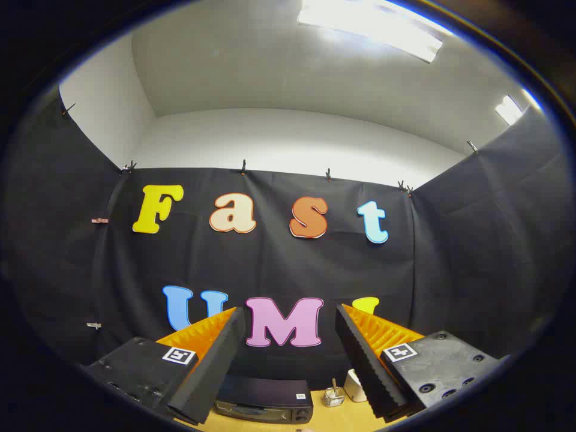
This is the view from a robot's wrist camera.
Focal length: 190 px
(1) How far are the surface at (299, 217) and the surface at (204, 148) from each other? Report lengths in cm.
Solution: 103.3 cm
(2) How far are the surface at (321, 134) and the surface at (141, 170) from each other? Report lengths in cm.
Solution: 142.3 cm
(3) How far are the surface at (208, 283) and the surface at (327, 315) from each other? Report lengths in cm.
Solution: 54.3 cm
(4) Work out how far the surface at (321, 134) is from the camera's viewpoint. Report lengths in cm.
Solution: 152.1 cm
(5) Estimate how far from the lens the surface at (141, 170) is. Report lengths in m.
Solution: 0.901 m
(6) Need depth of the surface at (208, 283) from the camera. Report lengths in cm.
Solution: 73.5 cm
